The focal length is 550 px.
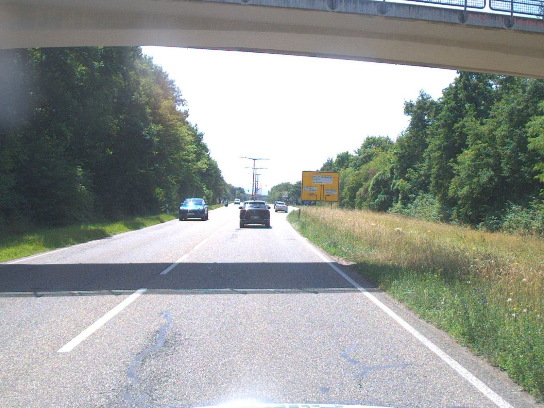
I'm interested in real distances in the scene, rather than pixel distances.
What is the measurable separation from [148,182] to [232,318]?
144 ft

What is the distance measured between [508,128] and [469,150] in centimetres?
327

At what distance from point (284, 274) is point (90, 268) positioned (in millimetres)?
4397

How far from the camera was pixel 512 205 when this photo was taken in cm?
3894

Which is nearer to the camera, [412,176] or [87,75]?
[87,75]

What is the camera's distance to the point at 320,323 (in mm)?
6912

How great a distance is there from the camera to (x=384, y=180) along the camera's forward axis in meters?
77.2

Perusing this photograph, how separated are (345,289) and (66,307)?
15.1 feet

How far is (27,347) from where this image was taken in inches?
219

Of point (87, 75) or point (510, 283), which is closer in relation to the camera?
point (510, 283)

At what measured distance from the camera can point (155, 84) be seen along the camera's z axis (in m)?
54.5

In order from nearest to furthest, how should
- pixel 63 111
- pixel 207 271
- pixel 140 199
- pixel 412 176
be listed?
pixel 207 271
pixel 63 111
pixel 140 199
pixel 412 176

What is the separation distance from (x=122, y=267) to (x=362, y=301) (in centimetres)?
614

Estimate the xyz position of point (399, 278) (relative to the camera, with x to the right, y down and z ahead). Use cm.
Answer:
(233, 130, 1006)

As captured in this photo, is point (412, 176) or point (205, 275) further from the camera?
point (412, 176)

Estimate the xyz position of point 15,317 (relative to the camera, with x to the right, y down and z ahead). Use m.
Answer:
(-3.31, 1.38, 7.07)

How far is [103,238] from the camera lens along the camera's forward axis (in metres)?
21.6

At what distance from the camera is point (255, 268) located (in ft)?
40.8

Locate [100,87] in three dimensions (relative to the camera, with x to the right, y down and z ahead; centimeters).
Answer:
(-1092, -706, 3492)

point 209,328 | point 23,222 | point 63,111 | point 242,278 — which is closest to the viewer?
point 209,328

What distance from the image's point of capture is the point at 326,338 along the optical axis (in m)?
6.38

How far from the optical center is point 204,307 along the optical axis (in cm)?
789

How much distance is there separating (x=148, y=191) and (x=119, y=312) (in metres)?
48.4
